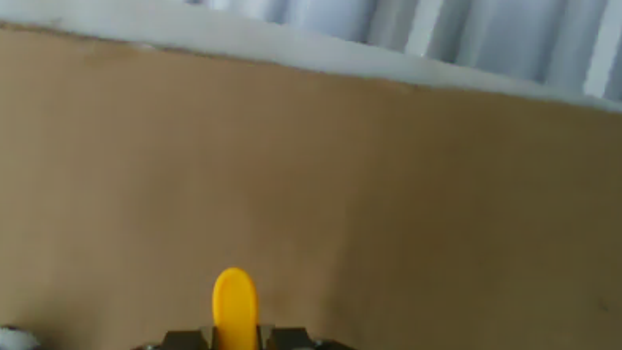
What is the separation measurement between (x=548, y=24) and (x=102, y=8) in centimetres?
19.9

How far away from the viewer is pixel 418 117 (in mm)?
317

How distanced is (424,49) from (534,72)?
4.9 cm

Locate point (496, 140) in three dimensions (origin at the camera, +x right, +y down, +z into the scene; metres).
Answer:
(0.080, -0.015, 0.318)

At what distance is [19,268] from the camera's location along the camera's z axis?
0.312 m

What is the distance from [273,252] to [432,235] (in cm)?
7.0

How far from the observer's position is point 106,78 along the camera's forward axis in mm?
311

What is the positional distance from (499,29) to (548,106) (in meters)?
0.040

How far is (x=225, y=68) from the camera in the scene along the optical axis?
313 millimetres

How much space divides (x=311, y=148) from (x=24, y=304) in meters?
0.145

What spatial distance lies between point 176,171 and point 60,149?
5.3 cm

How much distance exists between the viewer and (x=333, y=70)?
1.049 feet

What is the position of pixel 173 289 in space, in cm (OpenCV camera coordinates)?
(-6.1, 5.0, 31.5)

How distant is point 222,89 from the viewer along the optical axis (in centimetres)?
31.3

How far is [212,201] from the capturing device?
1.031ft

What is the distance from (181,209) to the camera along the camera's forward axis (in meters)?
0.314

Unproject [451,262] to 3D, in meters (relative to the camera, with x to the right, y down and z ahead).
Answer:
(0.061, 0.038, 0.319)

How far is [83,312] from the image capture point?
31.4 centimetres
